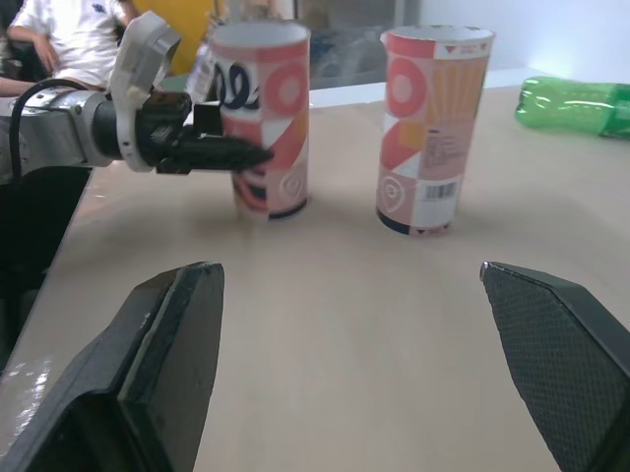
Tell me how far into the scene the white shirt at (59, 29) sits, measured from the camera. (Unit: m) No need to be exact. 1.24 m
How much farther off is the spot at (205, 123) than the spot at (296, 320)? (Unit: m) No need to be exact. 0.09 m
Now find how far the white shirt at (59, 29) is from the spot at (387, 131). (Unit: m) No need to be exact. 1.43 m
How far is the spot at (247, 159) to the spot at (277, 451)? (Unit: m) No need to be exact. 0.21 m
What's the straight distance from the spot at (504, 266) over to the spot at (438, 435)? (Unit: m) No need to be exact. 0.12 m
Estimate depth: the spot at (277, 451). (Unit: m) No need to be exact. 0.18 m
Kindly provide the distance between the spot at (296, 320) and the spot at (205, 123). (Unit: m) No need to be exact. 0.19 m
